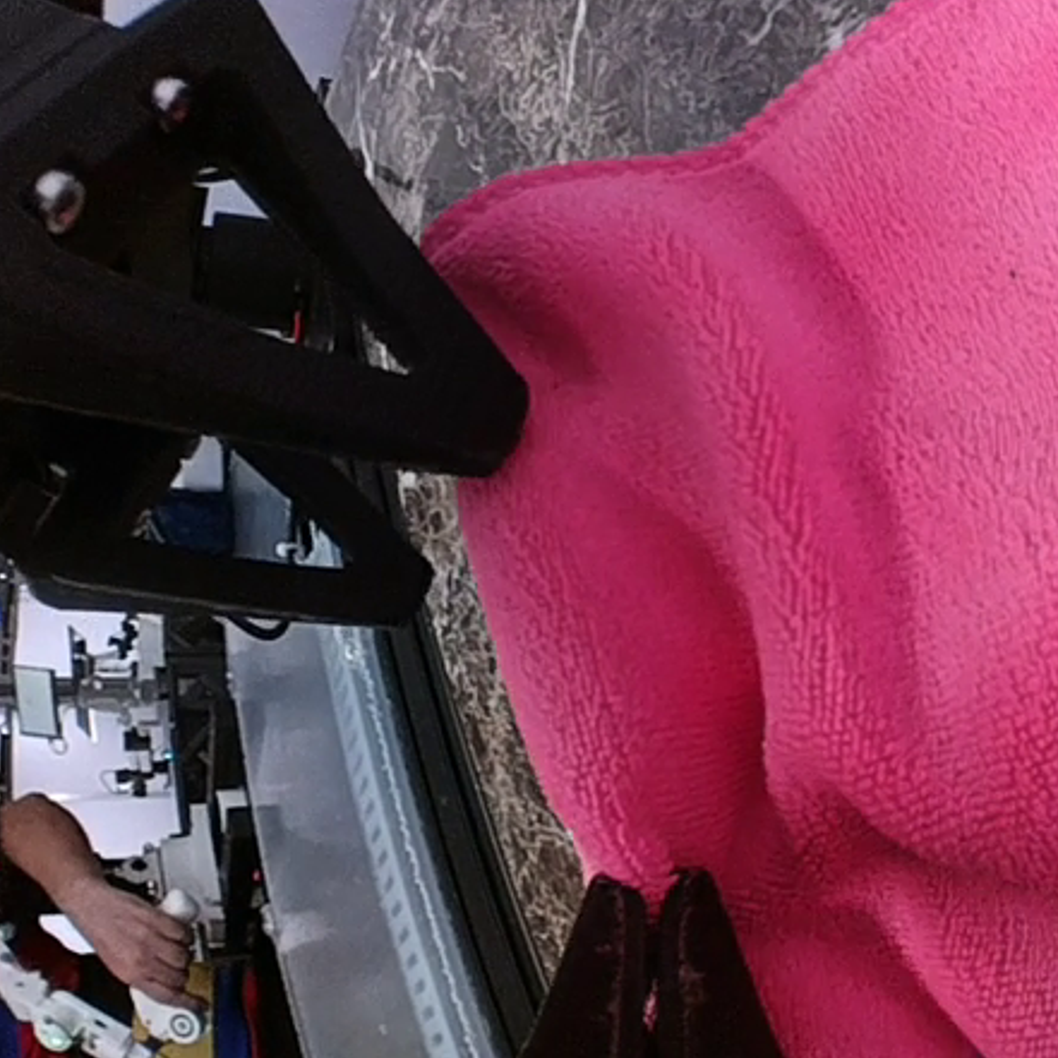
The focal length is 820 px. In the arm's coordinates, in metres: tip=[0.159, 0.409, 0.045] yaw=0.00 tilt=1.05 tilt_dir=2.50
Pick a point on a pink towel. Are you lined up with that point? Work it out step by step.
Pink towel: at (953, 540)
Where the gripper would land, going straight down: (717, 887)
Offset right in the picture ~ 0.032 m
Offset up in the picture ~ 0.045 m
Picture right, in the arm's axes = (cos(yaw), sin(yaw)) = (cos(0.00), sin(0.00)) = (1.000, 0.000)
Picture up, in the arm's axes = (-sin(yaw), cos(yaw)) = (0.000, 1.000)
Move = offset right * picture right + offset up * picture up = 0.032 * (1.000, 0.000) + 0.045 * (0.000, 1.000) = (0.032, 0.045) m
Goal = tip + move = (0.159, 0.409) + (0.032, 0.045) = (0.191, 0.454) m
Length of the move = sqrt(0.032**2 + 0.045**2) = 0.055 m
Lined up (within 0.02 m)? 0.055 >= 0.02, so no
